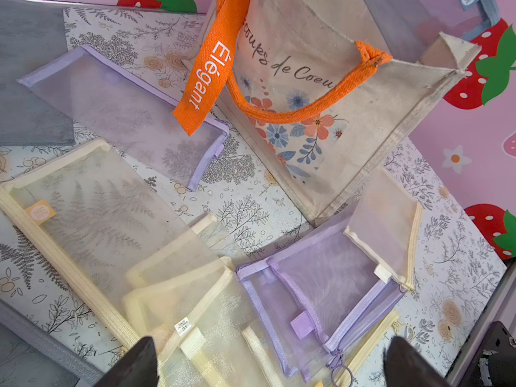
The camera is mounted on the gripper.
the canvas bag at (321, 126) forward offset from the gripper tips along the tool axis - 269 mm
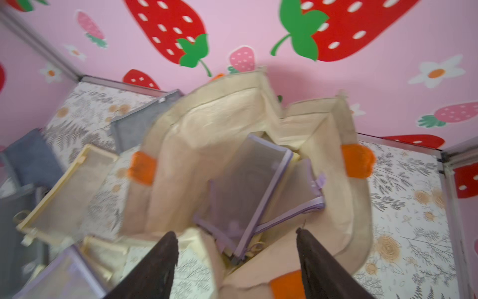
the canvas bag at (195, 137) forward offset from the gripper tips along the tool axis - 234 mm
